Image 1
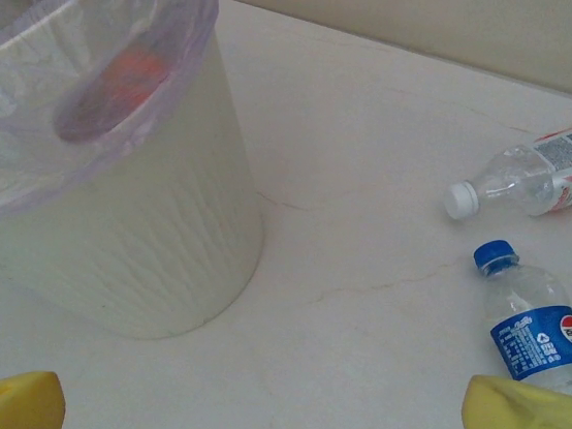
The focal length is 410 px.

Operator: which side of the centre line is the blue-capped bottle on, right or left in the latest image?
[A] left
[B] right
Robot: B
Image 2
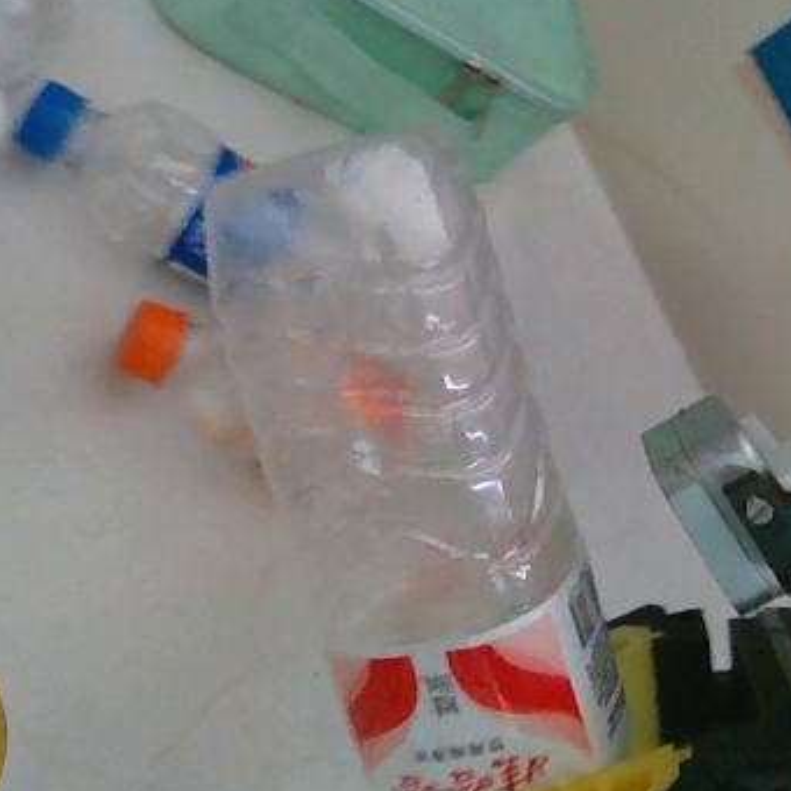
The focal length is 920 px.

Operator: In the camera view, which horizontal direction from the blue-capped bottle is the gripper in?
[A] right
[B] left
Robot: A
